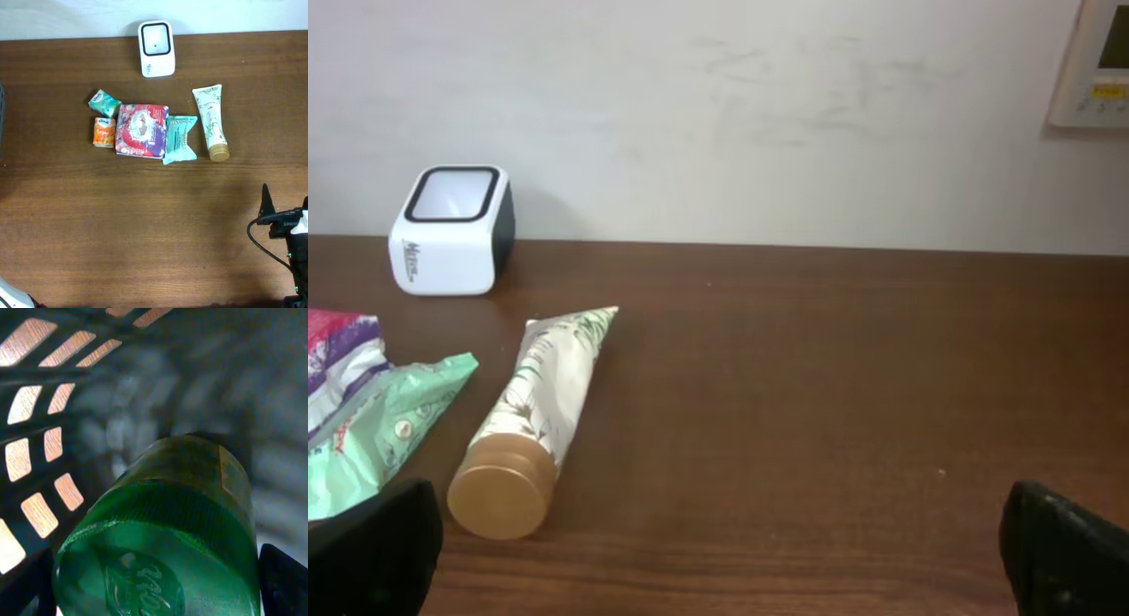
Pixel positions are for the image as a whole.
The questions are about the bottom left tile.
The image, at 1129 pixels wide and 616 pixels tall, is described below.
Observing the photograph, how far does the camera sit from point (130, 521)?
0.073 meters

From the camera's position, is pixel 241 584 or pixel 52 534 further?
pixel 52 534

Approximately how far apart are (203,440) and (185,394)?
0.086ft

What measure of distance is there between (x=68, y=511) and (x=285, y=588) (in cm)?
10.9

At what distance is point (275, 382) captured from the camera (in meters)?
0.128

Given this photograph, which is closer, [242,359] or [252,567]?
[252,567]

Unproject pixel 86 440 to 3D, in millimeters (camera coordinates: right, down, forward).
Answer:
(-39, -12, 160)

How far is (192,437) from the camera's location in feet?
0.459

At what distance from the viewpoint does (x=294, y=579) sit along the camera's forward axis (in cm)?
7.2

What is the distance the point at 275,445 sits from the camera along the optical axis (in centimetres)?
13.8

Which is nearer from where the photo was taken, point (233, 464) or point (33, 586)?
point (33, 586)

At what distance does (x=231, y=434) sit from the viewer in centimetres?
14.3

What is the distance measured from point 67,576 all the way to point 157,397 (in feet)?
0.317

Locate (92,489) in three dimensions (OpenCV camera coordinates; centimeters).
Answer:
(-3.6, 1.6, 16.6)

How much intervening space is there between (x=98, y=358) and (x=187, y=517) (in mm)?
93

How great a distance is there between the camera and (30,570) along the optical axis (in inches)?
3.06

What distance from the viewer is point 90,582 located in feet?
0.274

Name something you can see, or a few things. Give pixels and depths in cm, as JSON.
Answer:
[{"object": "green bottle", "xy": [167, 521], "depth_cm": 7.3}]
